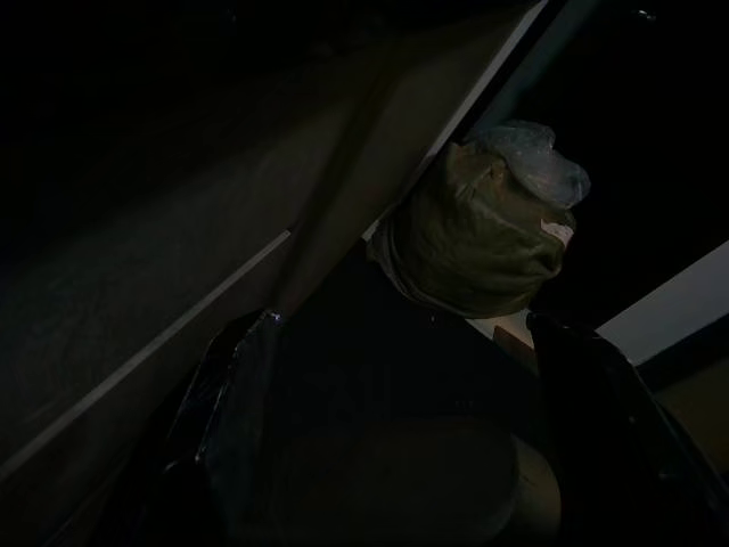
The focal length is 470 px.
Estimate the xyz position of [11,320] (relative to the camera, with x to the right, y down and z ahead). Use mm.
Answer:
(-117, 17, 149)

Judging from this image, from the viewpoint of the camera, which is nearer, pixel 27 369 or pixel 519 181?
pixel 27 369

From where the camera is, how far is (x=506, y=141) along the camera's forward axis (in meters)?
1.216

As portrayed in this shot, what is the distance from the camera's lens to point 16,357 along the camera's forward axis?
0.556 feet

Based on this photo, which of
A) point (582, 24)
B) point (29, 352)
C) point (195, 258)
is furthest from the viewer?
point (582, 24)

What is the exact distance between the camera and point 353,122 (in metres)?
0.393

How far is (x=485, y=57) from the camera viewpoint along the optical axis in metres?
0.922

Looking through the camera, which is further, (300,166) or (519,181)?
(519,181)

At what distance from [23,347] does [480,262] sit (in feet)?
3.511

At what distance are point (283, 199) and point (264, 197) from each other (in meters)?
0.050

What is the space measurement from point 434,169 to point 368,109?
2.755ft

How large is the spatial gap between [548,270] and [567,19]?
619 mm

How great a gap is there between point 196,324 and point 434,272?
889 millimetres

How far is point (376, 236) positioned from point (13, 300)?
1188 millimetres

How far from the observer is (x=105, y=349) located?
9.54 inches

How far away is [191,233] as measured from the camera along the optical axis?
0.236m

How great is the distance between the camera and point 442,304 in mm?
1273

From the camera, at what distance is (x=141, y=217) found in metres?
0.179

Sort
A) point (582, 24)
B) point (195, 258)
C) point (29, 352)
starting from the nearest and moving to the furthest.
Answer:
point (29, 352) < point (195, 258) < point (582, 24)

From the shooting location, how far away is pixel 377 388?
3.275ft

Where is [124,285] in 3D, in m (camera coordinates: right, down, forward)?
(-0.112, 0.008, 0.210)

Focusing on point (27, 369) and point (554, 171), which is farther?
point (554, 171)

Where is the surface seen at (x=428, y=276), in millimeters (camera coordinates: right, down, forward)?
(157, 20, 1204)
